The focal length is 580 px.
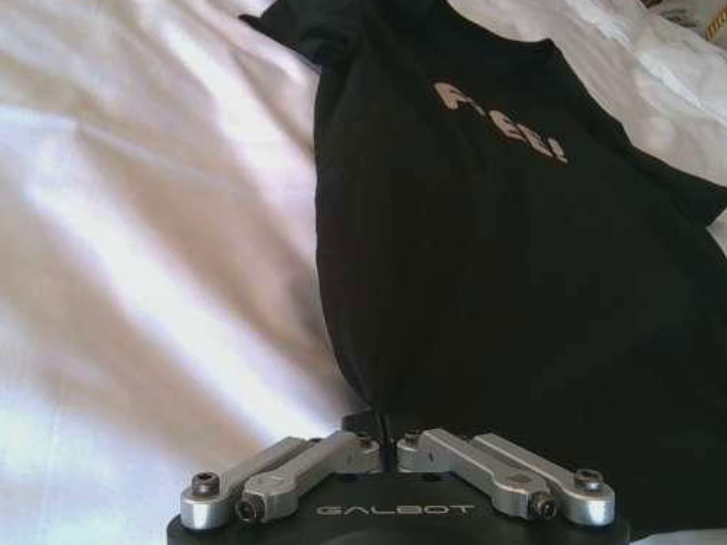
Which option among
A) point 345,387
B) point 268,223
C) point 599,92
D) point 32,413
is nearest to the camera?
point 32,413

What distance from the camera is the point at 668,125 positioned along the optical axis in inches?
37.25

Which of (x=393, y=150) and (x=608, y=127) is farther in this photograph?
(x=608, y=127)

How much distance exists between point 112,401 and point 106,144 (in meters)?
0.159

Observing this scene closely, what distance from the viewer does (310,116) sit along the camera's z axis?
412 millimetres

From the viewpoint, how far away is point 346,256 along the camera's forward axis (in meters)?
0.291

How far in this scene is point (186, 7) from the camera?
46.6 centimetres

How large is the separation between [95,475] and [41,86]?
0.752 feet

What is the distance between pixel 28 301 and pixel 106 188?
8.1cm

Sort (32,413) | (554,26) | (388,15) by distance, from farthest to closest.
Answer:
1. (554,26)
2. (388,15)
3. (32,413)

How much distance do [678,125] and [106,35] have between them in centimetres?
91.3

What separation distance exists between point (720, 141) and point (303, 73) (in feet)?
2.702

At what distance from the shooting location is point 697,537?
313mm

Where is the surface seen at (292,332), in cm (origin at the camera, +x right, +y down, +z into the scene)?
(-3.2, 2.7, 25.9)

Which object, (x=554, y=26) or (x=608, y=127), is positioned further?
(x=554, y=26)

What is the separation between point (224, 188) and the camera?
326mm

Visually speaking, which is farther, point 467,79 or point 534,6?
point 534,6

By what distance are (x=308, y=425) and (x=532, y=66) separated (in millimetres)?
600

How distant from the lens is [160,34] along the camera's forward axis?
408 millimetres

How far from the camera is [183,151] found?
332 millimetres

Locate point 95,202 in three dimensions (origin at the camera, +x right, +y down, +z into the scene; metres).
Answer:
(-0.125, -0.033, 0.264)

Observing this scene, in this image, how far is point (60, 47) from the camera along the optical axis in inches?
13.55

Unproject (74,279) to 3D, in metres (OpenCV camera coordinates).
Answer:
(-0.118, 0.003, 0.229)
